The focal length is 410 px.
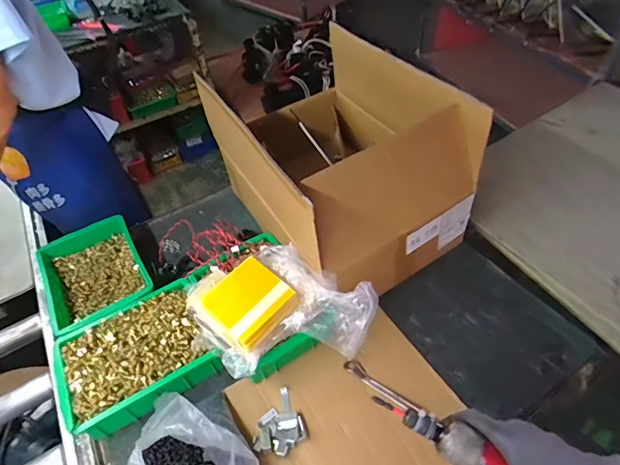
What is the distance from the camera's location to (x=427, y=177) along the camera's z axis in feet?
2.102

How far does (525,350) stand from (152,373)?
61.1 cm

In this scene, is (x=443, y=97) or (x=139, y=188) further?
(x=139, y=188)

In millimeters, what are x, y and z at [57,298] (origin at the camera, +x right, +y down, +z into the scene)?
(-489, 128, 788)

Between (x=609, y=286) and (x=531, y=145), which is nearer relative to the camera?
(x=609, y=286)

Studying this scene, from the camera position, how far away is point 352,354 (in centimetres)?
66.0

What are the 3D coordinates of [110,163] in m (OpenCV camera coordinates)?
(-0.499, -0.174, 1.016)

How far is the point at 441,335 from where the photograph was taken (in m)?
0.711

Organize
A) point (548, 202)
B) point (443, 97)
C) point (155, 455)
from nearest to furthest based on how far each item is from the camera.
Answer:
point (155, 455), point (443, 97), point (548, 202)

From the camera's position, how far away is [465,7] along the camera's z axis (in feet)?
7.864

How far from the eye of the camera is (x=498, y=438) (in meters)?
0.402

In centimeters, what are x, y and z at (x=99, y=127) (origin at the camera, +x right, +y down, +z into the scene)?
(-51.2, -25.5, 98.6)

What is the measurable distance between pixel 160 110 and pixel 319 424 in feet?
6.626

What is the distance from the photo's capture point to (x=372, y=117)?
91.3 centimetres

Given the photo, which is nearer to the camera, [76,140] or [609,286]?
[609,286]

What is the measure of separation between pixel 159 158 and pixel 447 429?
91.55 inches

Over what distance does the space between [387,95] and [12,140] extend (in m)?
0.780

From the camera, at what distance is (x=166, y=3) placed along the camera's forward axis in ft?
6.526

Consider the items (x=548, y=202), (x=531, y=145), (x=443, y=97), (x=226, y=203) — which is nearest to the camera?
(x=443, y=97)

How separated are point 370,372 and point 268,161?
38.5 centimetres

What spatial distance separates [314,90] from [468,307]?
2.073 metres

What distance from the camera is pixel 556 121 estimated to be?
1.110 metres

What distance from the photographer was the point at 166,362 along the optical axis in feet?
2.110
